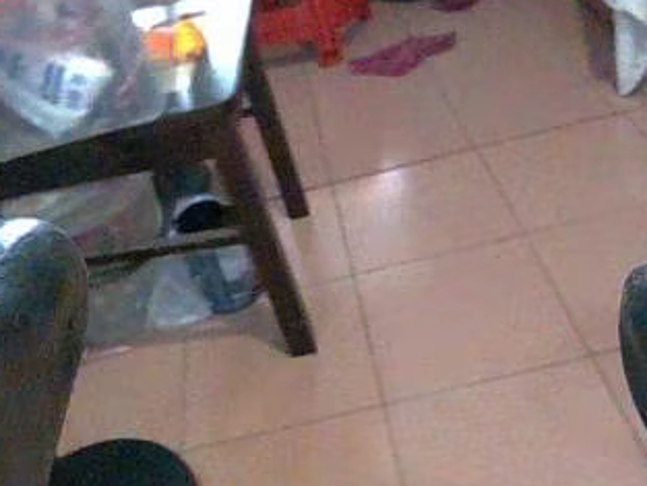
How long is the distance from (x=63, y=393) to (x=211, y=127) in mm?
883

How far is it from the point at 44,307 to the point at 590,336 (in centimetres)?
113.3

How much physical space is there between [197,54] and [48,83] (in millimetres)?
222

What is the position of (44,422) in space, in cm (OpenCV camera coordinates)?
(-2.9, 1.8, 8.7)

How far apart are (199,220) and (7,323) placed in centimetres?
122.5

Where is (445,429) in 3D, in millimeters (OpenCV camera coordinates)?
(153, 233, 1068)

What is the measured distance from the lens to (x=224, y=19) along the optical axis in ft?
3.781

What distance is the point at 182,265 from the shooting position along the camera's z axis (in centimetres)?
123.9

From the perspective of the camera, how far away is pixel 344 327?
4.101ft

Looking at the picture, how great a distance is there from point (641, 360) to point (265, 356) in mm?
1151

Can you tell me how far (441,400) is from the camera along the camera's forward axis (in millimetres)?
1109

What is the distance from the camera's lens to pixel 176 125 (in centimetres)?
95.5

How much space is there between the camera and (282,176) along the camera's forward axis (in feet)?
4.671

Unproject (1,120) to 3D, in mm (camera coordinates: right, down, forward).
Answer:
(-365, -139, 942)

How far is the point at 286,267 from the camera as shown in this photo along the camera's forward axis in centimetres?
112.5

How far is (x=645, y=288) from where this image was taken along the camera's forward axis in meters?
0.097

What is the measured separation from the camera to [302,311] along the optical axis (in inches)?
46.23
